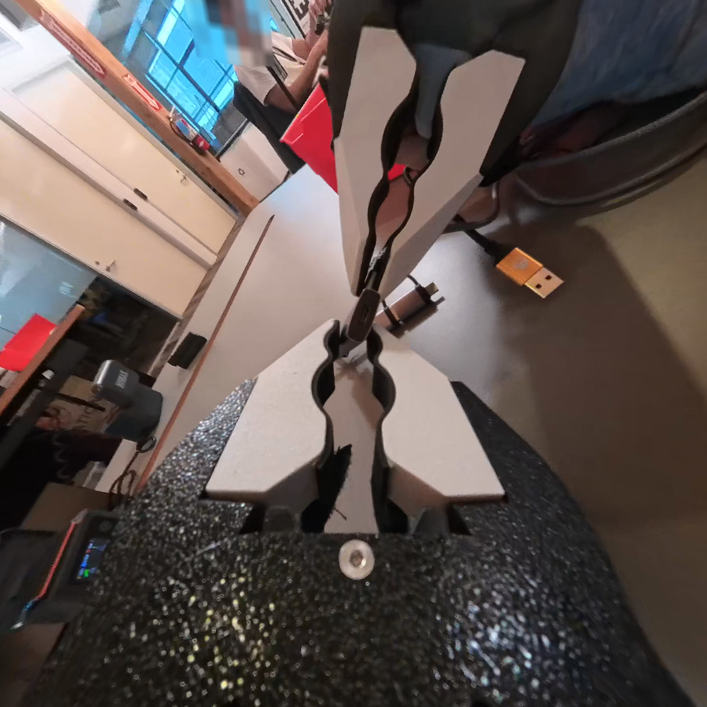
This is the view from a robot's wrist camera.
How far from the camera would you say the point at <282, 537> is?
5.2 centimeters.
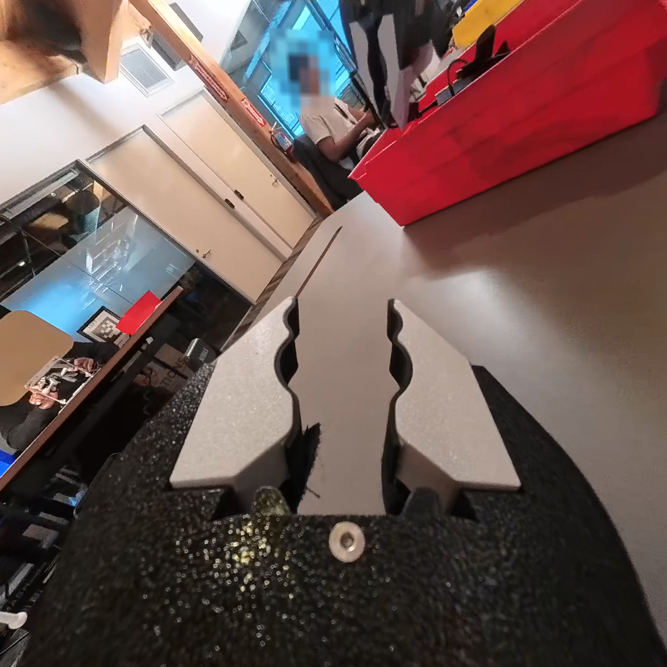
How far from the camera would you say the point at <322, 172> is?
200.0 centimeters.
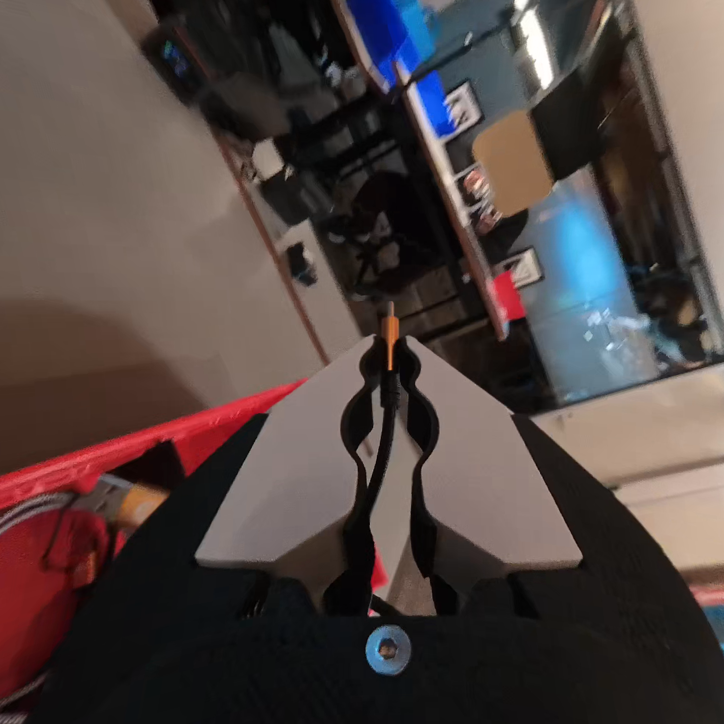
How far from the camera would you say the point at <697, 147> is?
294.8 centimeters.
